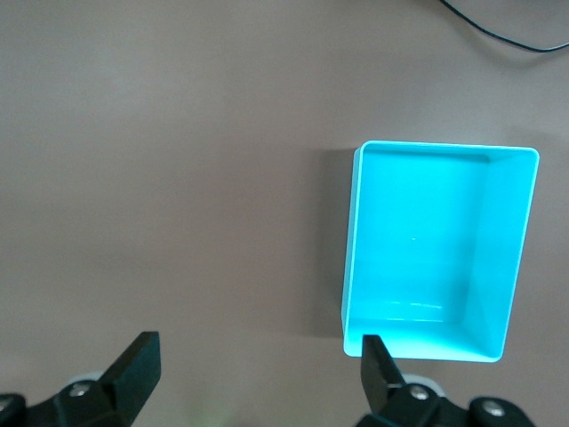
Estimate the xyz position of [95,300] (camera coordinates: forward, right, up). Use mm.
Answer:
(622, -348, -155)

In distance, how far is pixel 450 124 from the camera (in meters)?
0.55

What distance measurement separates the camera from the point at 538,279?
1.964ft

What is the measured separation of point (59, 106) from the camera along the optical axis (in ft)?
1.83

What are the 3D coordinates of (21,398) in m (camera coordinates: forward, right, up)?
(0.108, -0.083, -0.058)

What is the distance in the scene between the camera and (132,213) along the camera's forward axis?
1.935 feet

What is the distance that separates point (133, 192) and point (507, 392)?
77.4cm

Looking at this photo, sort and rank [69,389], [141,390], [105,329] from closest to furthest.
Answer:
[69,389] < [141,390] < [105,329]

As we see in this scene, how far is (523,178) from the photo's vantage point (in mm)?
490

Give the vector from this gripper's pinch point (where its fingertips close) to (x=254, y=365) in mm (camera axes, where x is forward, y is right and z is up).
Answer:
(477, -49, -221)

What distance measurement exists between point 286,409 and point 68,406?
0.65 meters

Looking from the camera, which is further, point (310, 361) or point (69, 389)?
point (310, 361)

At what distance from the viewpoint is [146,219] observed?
59.1 centimetres

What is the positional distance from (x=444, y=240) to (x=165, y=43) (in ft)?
1.84

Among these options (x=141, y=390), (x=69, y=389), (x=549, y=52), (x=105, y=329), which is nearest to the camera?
(x=69, y=389)

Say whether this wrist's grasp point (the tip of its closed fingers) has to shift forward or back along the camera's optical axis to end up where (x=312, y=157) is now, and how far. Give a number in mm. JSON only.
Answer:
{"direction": "forward", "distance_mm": 403}

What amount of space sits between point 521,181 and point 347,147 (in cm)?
25.9

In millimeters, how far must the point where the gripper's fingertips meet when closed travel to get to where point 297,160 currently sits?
432

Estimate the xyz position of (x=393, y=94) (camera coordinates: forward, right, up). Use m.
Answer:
(0.546, 0.170, 0.191)

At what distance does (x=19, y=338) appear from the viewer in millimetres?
639

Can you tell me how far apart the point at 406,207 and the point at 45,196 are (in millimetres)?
617

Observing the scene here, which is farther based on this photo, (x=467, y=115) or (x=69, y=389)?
(x=467, y=115)

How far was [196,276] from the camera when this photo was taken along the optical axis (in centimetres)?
60.9

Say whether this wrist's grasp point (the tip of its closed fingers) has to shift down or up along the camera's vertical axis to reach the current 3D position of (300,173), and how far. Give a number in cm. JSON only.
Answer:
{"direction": "up", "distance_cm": 12.8}

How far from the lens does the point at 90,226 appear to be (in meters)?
0.59

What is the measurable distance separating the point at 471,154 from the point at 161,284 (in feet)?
1.88

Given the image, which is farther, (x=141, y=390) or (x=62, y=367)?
(x=62, y=367)
